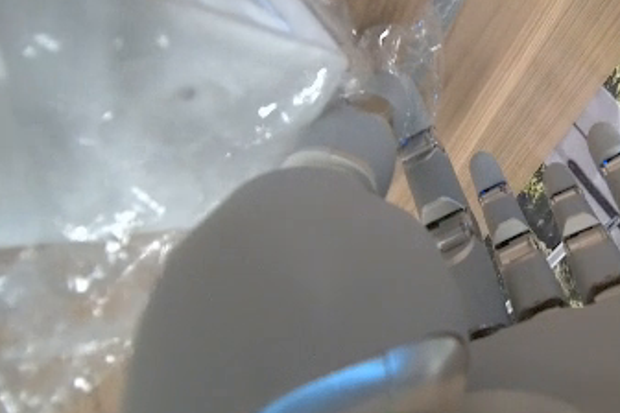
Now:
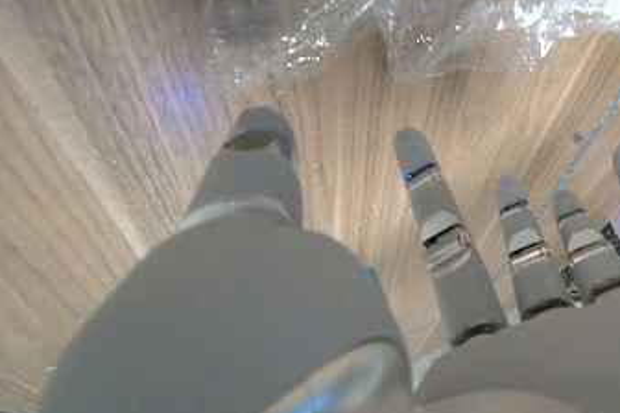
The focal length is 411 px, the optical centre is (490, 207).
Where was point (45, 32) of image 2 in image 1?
out of view
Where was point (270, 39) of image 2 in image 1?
out of view
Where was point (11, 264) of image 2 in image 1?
out of view
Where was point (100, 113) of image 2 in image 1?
out of view
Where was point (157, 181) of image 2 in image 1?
out of view
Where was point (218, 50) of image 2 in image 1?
out of view
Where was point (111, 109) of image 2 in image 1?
out of view
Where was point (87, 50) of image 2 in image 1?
out of view
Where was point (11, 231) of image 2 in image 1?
out of view
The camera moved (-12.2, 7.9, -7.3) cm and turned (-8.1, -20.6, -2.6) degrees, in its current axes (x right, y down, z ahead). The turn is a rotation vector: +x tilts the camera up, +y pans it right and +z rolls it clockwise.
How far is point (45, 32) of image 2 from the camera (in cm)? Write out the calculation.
Match in image 1: out of view, so can't triangulate
Depth by eye ≈ 12.8 cm
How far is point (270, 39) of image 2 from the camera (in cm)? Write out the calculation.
Match in image 1: out of view, so can't triangulate
Depth by eye ≈ 16.7 cm
